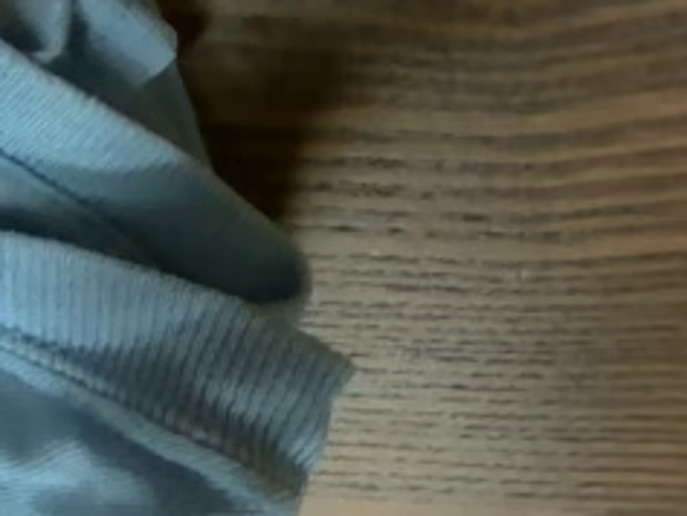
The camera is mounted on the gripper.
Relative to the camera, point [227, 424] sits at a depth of 11.0 centimeters.
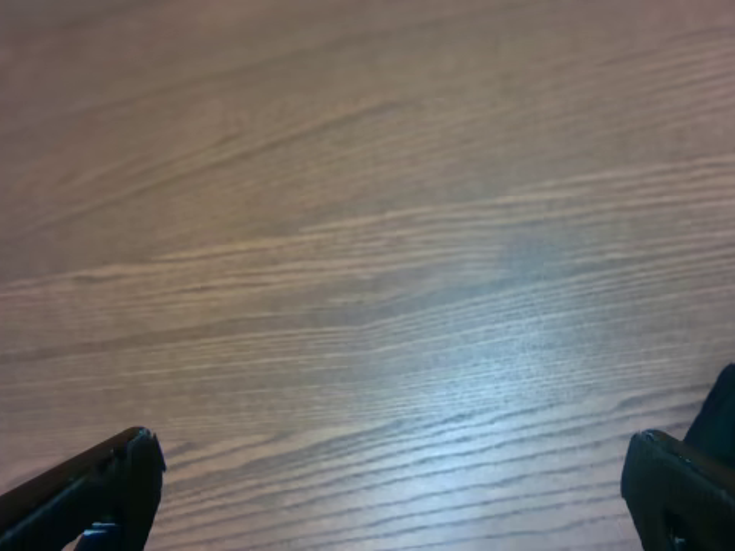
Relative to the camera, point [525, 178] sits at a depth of 38.0 centimeters.
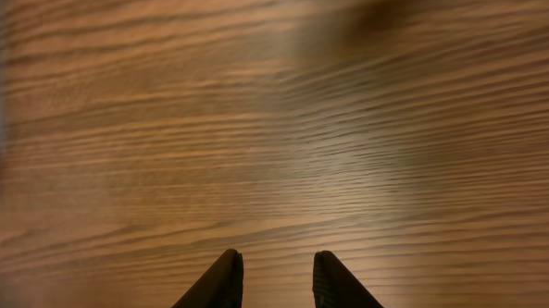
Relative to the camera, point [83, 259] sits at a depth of 25.9 centimeters.
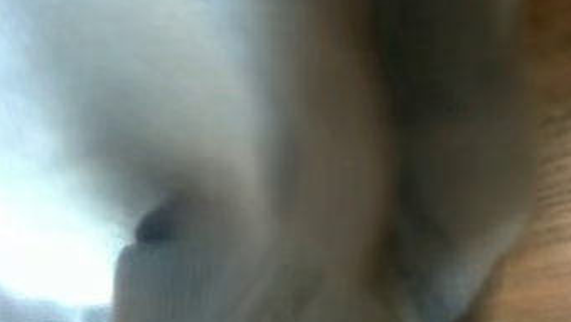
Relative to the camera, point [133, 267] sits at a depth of 7.9 centimeters.
